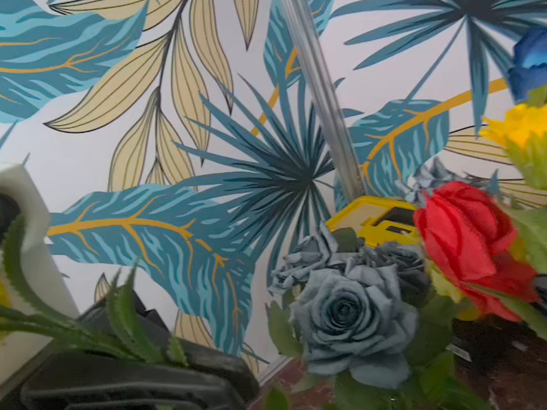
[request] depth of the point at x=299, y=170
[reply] 79.9 centimeters
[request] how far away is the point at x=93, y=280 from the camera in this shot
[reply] 60.9 centimeters
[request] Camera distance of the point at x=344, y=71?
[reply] 72.8 centimeters
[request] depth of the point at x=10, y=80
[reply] 51.4 centimeters
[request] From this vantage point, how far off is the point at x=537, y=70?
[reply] 26.9 centimeters
